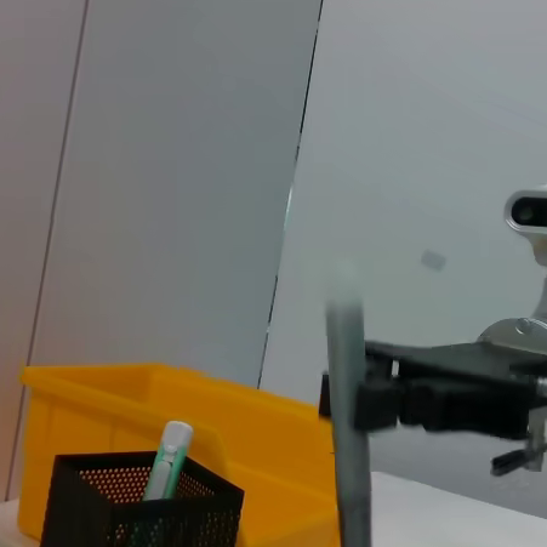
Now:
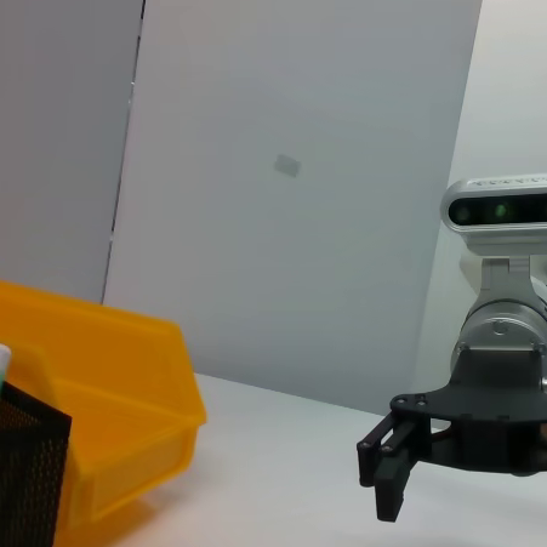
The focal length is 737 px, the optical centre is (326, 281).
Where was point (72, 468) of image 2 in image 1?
[240, 541]
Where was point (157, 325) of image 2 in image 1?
[312, 411]
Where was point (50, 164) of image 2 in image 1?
[219, 263]
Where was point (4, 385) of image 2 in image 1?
[186, 460]
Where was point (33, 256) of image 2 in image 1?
[201, 346]
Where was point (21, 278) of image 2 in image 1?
[190, 365]
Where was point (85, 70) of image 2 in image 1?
[251, 180]
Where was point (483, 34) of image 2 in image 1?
out of view
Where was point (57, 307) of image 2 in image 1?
[224, 392]
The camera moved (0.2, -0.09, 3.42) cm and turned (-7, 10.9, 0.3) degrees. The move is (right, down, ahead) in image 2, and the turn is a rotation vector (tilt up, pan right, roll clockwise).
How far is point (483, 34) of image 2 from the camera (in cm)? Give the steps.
Same point in image 1: out of view, so can't triangulate
Depth by eye: about 240.8 cm
